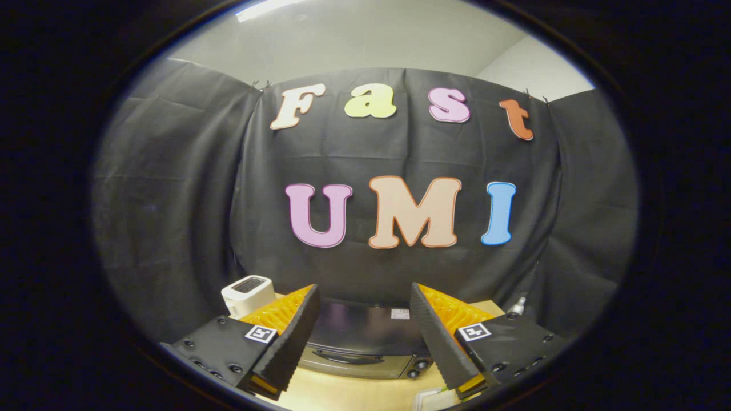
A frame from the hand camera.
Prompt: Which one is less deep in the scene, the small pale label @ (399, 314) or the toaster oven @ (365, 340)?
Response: the toaster oven

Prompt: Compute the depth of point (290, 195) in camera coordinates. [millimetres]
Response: 778 millimetres

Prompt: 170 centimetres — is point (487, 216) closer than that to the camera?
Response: yes

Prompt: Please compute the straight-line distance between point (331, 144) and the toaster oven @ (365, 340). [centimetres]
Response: 80.3 centimetres

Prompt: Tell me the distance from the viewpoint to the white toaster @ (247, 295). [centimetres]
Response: 47.7 centimetres

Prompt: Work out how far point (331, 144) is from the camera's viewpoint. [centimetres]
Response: 74.5 centimetres

